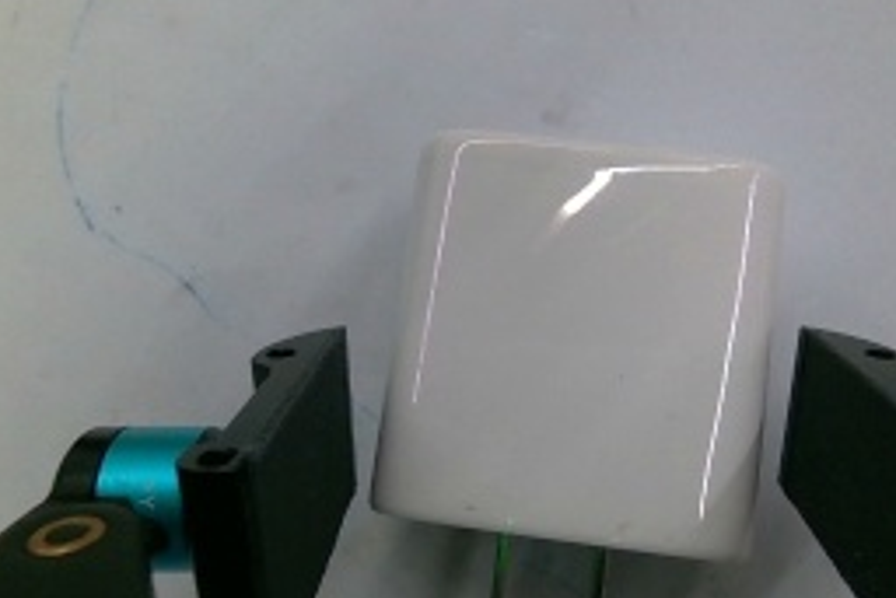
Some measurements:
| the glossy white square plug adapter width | 1.8 in. |
